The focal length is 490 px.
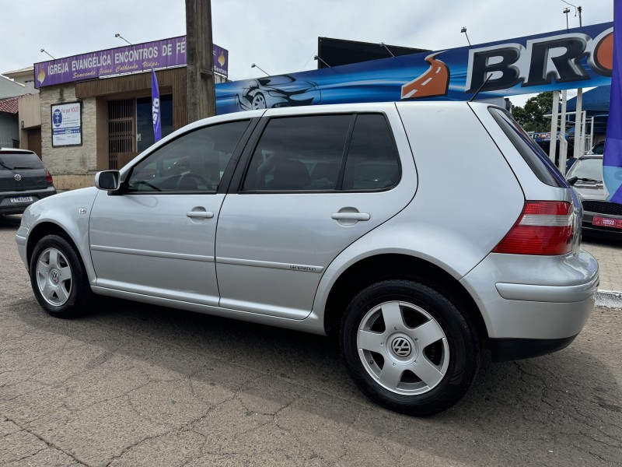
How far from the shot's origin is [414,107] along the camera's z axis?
2.79 metres

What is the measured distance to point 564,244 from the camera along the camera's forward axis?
241 centimetres

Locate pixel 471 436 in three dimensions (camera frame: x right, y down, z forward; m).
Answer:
(0.81, 1.02, 2.46)

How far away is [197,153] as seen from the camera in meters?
3.50

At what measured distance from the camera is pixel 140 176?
3684 mm

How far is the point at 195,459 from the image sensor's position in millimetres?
2215

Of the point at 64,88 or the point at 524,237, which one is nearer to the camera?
the point at 524,237

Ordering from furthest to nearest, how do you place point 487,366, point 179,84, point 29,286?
1. point 179,84
2. point 29,286
3. point 487,366

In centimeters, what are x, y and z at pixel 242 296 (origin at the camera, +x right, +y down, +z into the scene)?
(-44, 40, 311)

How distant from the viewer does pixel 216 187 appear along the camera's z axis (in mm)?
3271

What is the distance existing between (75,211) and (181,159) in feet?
3.44

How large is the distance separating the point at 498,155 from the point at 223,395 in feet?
6.57

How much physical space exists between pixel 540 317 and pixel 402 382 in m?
0.79

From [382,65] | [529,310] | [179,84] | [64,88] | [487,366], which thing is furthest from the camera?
[64,88]

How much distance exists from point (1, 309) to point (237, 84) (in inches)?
466

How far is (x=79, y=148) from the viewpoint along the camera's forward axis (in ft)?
67.4

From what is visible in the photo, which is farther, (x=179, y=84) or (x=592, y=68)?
(x=179, y=84)

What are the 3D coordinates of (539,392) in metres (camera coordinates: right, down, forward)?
(1.38, 0.96, 2.96)

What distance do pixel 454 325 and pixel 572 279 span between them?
613 mm

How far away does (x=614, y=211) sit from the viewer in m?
8.18

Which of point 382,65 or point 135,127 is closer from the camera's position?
point 382,65

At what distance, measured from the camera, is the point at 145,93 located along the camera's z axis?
19047 millimetres

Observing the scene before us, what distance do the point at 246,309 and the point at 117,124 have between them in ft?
63.7
